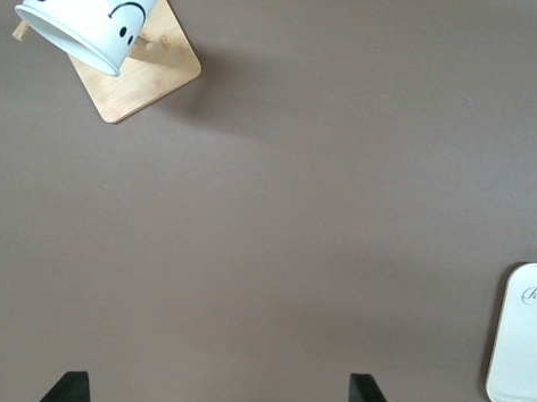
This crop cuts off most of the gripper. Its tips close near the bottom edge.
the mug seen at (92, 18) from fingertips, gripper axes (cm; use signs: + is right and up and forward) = [-11.0, 21.2, 19.6]
